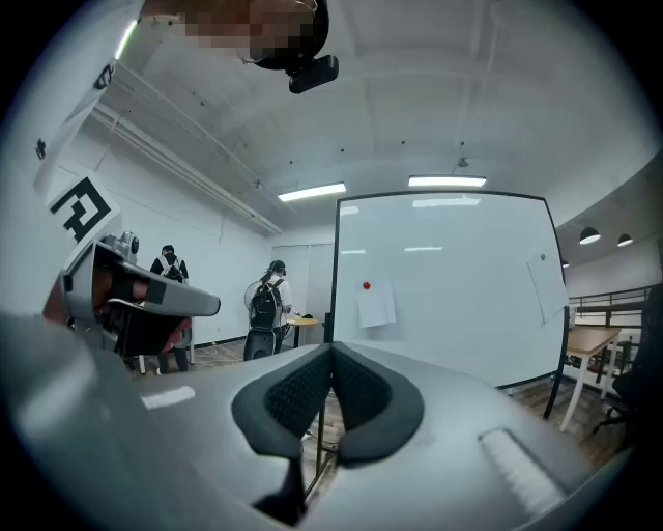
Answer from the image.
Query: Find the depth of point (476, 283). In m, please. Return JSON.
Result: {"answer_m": 0.49}
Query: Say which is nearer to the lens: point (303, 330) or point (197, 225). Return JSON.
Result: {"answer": "point (197, 225)"}
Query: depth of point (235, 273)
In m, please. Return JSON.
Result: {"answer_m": 3.01}
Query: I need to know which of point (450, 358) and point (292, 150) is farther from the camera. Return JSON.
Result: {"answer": "point (292, 150)"}
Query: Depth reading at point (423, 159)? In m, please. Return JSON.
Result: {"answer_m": 2.34}
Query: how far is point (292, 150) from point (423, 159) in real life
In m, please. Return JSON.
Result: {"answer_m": 2.41}
